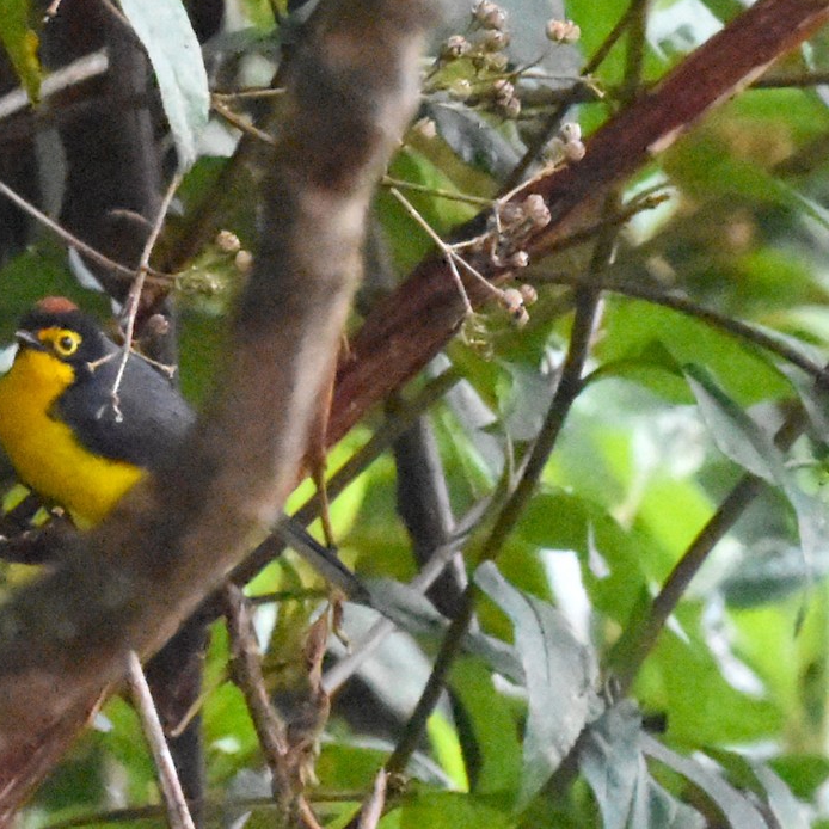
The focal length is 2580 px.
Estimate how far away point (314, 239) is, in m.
0.320
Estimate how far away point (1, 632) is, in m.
0.327
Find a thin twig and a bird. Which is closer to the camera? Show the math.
Thin twig: pixel (514, 498), depth ≈ 61.5 cm
Bird: pixel (126, 435), depth ≈ 73.7 cm
Compare the depths: 61.5 < 73.7
Closer: thin twig
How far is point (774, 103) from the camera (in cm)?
66.9
